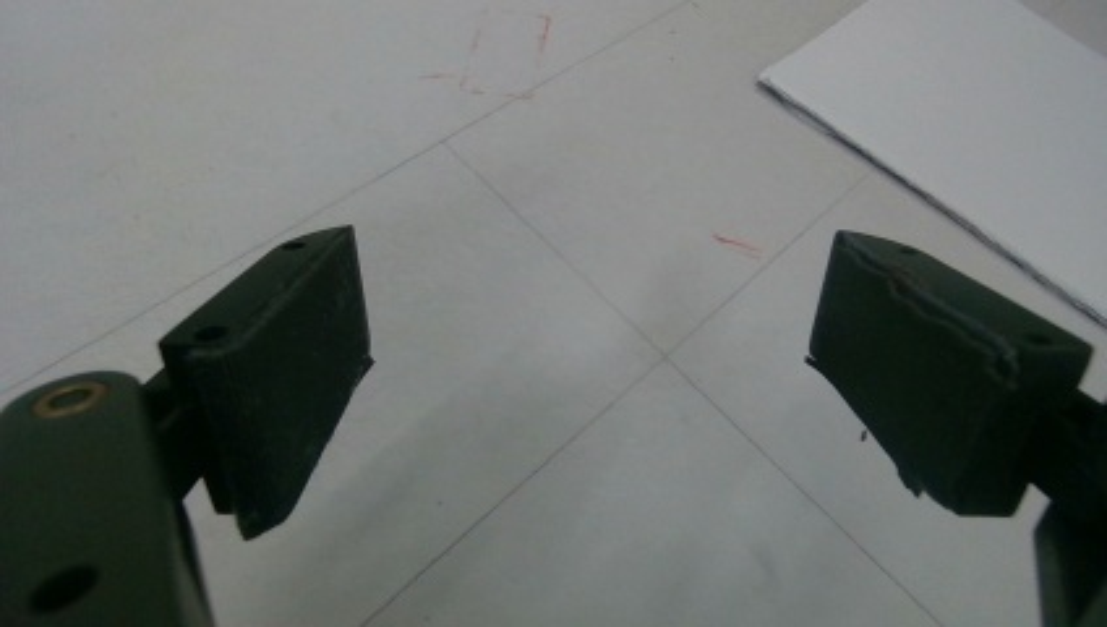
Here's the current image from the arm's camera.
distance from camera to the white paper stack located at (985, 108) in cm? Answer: Close to 18.8 cm.
